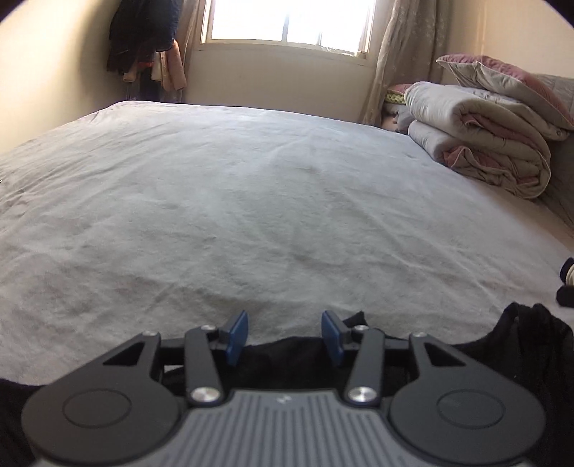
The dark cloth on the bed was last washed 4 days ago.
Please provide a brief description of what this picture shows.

A black gripper with blue-tipped fingers is positioned over a dark cloth on a bed covered with a pale sheet, with folded bedding at the right and a curtained window behind.

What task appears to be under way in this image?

Handling a dark cloth on a bed

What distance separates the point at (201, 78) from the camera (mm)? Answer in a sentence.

It's about 1868 mm away.

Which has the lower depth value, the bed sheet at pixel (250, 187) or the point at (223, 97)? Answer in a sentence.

The bed sheet at pixel (250, 187) is in front.

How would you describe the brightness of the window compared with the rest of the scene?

Much brighter, nearly washed out

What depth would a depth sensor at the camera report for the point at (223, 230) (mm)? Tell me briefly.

Around 246 mm.

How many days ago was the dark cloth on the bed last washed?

4 days ago

